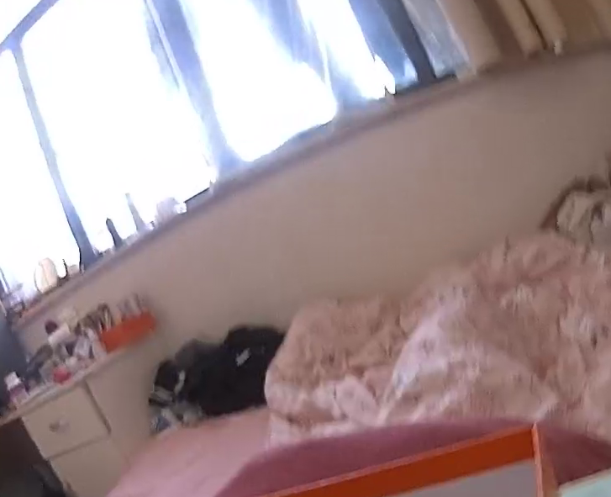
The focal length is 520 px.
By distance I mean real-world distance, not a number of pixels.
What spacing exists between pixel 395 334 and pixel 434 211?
0.375m

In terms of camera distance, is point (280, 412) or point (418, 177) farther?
point (418, 177)

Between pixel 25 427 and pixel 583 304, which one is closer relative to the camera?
pixel 583 304

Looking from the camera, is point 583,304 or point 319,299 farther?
point 319,299

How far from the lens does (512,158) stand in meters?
1.273

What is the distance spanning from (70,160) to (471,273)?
1643mm

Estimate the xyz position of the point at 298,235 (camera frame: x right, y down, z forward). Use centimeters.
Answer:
(-2.0, -4.1, 152.8)

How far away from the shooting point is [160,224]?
1687 mm

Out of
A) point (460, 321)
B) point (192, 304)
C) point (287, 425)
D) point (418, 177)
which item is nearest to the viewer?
point (460, 321)

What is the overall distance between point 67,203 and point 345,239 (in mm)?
1206

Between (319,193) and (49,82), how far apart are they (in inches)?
54.39

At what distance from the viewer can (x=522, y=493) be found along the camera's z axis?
230 mm

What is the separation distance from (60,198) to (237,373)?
1152mm

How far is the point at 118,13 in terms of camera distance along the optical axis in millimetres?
1810

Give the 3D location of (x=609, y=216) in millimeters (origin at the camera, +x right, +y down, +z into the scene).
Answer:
(680, -108, 1023)

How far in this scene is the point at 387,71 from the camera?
4.930 ft

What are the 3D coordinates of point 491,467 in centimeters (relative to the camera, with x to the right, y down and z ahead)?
(9.7, 11.3, 23.7)

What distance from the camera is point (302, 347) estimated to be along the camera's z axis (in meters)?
1.294

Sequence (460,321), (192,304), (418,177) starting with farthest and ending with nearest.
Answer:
(192,304), (418,177), (460,321)

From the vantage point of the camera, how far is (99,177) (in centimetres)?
189.0

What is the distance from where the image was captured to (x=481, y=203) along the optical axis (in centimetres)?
132.1

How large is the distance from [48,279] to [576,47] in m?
2.032

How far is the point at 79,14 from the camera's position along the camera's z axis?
1.866 meters
